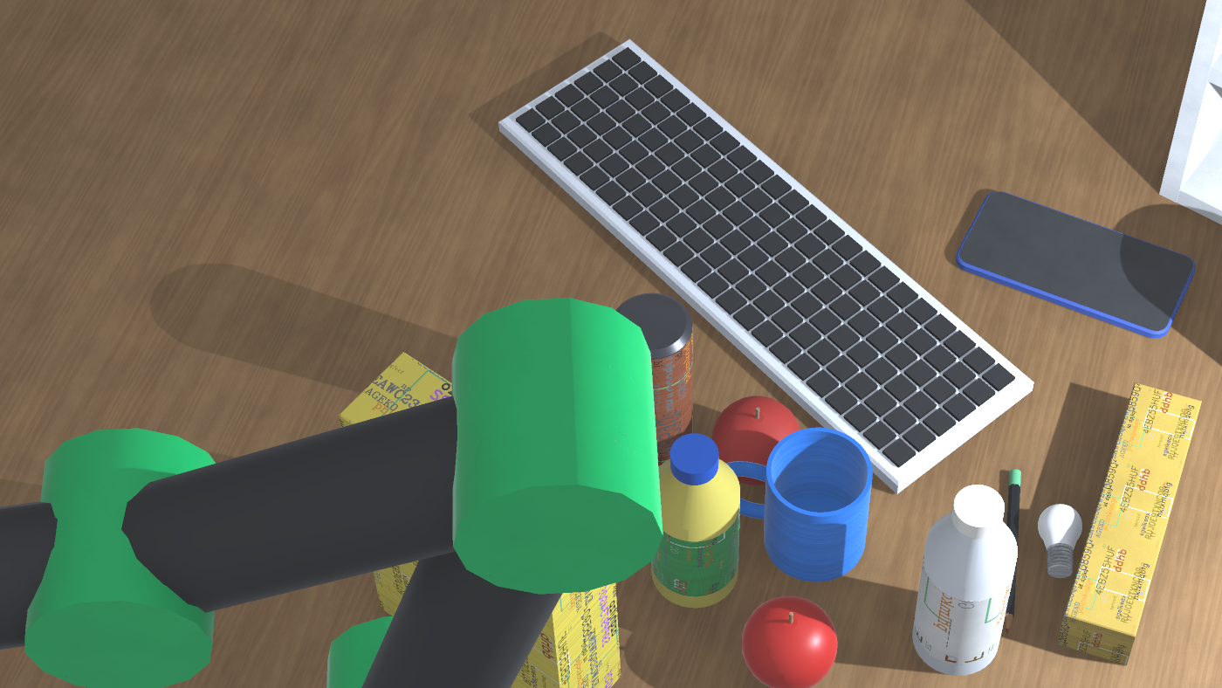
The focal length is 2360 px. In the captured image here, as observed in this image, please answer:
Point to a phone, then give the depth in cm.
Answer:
(1076, 264), 169.3 cm

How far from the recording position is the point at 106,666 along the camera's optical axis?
3.895ft

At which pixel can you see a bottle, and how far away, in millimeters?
[697,525], 1466 millimeters

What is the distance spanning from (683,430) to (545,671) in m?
0.23

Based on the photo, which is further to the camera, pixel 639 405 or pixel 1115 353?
pixel 1115 353

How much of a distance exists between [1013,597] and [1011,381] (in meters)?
0.17

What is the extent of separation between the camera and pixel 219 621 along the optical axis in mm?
1551

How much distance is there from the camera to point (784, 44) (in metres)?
1.84

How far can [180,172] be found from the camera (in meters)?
1.78

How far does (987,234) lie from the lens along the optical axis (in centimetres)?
171.2

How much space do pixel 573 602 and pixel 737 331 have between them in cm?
34.0

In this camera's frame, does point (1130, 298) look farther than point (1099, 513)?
Yes

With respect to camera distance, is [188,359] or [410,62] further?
[410,62]

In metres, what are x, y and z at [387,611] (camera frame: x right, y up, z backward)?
(-0.147, -0.176, -1.549)

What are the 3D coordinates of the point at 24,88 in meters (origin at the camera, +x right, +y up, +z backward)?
(-0.457, 0.199, -1.837)

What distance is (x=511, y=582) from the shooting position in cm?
107.2

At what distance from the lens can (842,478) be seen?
61.43 inches

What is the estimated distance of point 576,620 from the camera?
1399mm

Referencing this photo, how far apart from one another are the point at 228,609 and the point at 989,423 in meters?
0.53
